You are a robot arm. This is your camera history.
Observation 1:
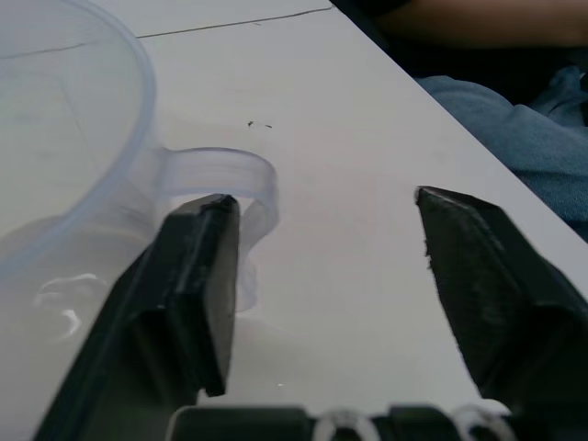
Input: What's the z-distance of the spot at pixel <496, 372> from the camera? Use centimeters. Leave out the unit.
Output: 6.5
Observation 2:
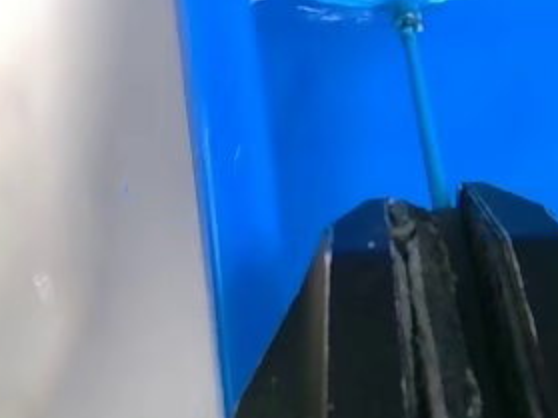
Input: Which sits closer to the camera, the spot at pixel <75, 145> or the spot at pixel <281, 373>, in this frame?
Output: spot at pixel <281, 373>
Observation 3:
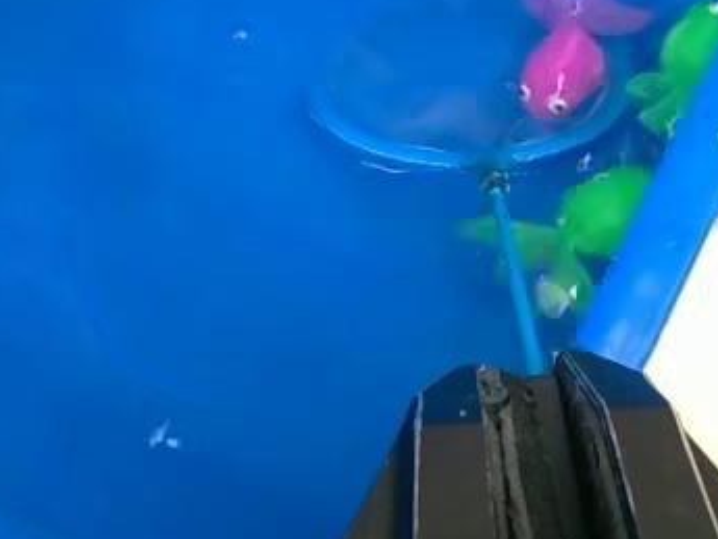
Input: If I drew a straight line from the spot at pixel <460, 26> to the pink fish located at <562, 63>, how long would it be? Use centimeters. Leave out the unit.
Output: 3.0
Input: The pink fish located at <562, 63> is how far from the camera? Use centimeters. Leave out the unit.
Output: 18.8
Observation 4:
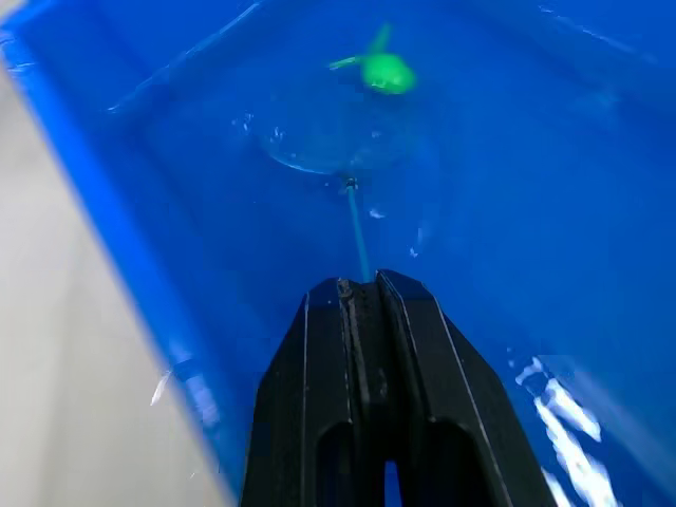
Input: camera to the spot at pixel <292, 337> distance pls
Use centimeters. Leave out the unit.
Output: 6.6
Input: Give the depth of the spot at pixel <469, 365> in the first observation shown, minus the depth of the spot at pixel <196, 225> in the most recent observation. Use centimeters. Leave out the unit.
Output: -8.3
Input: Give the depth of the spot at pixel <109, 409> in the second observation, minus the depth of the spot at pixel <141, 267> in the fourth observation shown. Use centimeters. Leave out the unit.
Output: 8.0
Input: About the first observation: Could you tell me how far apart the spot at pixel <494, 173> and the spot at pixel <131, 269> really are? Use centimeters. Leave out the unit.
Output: 21.3
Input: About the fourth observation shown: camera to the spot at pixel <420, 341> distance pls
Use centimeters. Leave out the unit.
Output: 6.4
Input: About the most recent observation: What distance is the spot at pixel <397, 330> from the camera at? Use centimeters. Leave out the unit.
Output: 6.8
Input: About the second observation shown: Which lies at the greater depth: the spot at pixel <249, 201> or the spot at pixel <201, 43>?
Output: spot at pixel <201, 43>
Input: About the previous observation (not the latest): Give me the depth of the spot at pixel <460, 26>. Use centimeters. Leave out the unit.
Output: 20.5
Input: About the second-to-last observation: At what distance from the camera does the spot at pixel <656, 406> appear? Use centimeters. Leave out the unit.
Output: 6.8
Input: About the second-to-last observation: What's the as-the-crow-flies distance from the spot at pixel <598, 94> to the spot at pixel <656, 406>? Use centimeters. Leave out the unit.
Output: 13.4
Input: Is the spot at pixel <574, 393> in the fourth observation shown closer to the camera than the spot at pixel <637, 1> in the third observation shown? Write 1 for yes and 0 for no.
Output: 1
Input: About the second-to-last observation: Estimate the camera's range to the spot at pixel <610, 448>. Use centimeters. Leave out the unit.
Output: 6.4
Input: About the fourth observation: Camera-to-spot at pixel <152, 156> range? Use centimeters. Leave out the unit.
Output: 17.1
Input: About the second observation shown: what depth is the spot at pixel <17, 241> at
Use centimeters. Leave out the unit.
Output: 19.6
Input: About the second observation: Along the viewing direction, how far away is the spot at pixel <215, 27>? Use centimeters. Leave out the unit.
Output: 14.4
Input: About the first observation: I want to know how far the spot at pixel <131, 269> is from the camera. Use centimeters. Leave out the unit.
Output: 6.3
